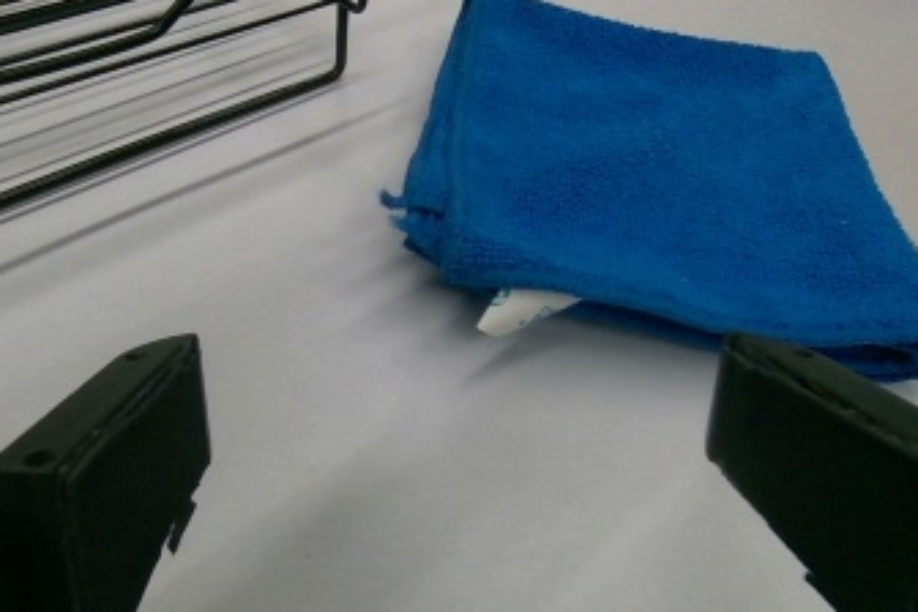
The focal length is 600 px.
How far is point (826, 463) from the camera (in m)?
0.073
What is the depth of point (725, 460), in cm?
9.2
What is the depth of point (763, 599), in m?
0.130
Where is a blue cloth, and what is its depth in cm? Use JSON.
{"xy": [640, 178], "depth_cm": 19.3}
